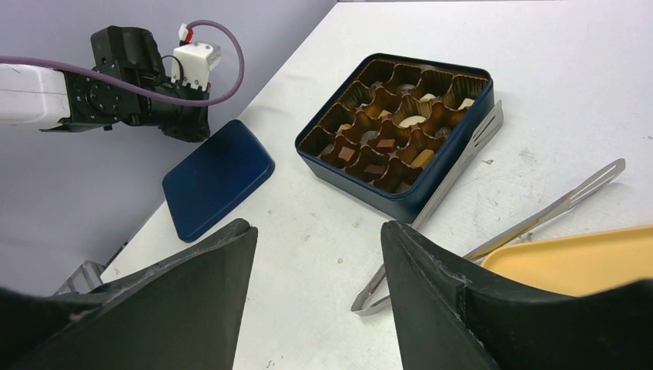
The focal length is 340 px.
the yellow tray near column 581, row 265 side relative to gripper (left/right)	right
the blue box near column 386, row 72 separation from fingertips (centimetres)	37.2
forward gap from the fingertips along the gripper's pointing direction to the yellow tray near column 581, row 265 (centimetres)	4.4
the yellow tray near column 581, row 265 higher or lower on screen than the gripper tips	lower
